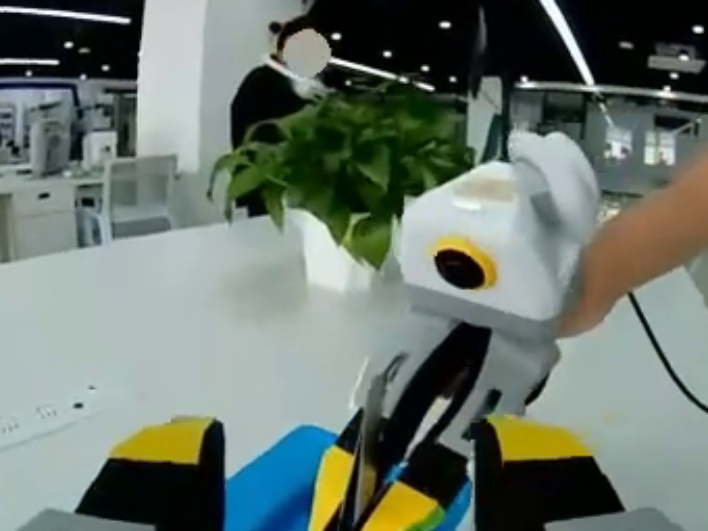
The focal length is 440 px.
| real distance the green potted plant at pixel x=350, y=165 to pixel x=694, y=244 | 0.45 m |
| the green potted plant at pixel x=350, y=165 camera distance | 0.58 m |
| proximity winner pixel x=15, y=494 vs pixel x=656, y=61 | Pixel x=15, y=494 |
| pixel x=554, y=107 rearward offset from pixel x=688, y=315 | 4.82 m |
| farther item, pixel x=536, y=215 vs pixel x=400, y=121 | Pixel x=400, y=121 |
